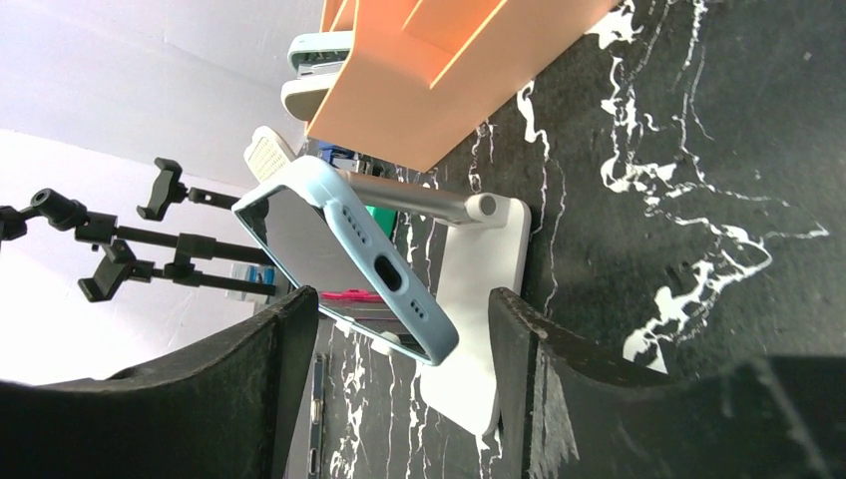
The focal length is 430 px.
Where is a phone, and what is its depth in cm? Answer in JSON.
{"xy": [315, 202], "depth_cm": 10.8}
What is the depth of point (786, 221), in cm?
11.4
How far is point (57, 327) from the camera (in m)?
0.770
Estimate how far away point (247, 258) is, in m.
0.430
